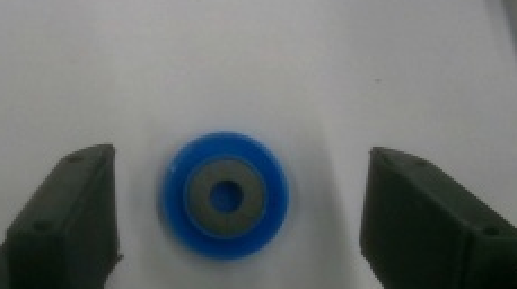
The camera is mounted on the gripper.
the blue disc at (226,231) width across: 0.029 m
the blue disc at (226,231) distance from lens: 0.112 m
